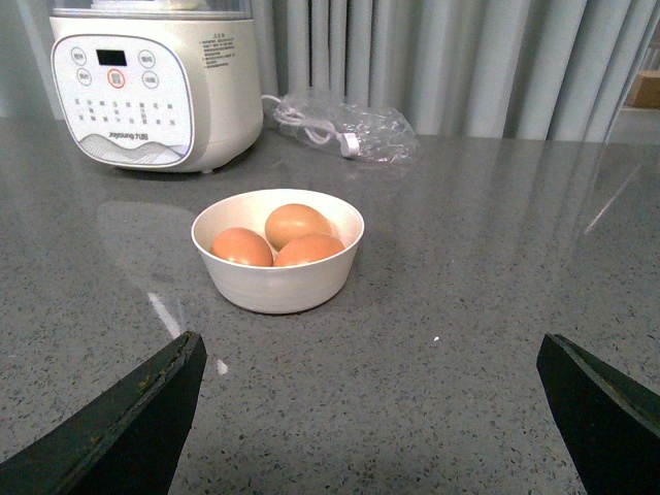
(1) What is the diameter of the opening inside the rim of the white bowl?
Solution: Around 111 mm
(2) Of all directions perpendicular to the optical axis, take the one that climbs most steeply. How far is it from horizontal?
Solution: Around 60°
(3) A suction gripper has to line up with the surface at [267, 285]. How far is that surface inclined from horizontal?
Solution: Around 74°
